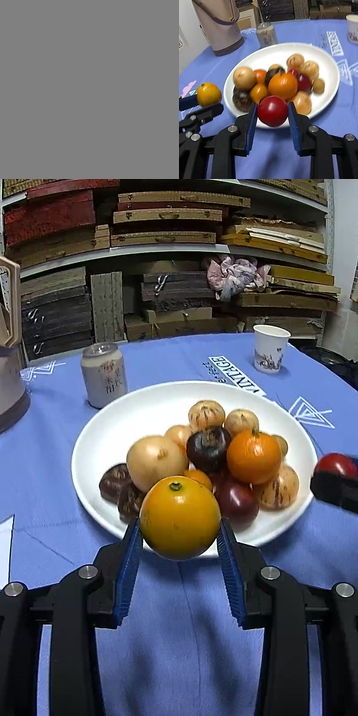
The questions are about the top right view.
* **the thermos at (215,16) distance to camera:** 15.2 inches.
* **the red tomato at (272,111) width (real):** 1.1 inches.
* **the red tomato at (272,111) depth estimate:** 4.1 inches.
